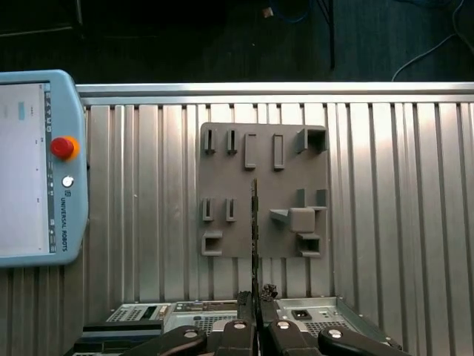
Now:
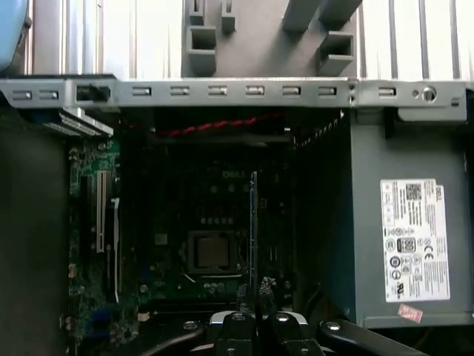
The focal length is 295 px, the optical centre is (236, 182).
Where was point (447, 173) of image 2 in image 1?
out of view
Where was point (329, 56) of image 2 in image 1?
[303, 254]
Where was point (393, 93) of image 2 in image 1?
out of view
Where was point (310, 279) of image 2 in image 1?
out of view
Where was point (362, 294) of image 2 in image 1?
out of view
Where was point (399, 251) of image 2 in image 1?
out of view
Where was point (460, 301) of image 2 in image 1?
out of view
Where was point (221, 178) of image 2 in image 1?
hidden
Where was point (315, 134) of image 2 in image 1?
hidden
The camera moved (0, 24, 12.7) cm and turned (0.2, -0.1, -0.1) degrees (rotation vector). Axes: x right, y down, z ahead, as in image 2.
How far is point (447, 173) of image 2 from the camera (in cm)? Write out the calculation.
Same point in image 1: out of view, so can't triangulate
Estimated depth: about 18.9 cm
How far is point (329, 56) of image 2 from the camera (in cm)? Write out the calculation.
Same point in image 1: (303, 254)
Lens distortion: small
With the camera's turn undone = (303, 254) rotated by (-0.2, 0.1, 0.1) degrees = (303, 255)
Shift in y = 255 - 56 = 199 px
Pixels from centre = 255 - 182 = 73 px
Depth = (focal length * move down - pixels from centre * move ahead) / shift = (295 * 24 - 73 * 12.7) / 199 = (7080 - 927.1) / 199 = 6152.9 / 199 = 30.9 cm
